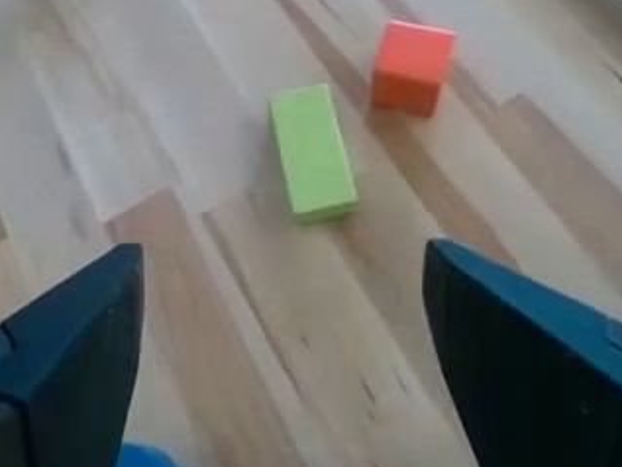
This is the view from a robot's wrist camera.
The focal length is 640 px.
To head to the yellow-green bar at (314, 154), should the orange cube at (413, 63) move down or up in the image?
down
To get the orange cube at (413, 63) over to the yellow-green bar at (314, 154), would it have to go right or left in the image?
left
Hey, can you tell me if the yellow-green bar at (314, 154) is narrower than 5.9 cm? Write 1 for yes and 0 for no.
1
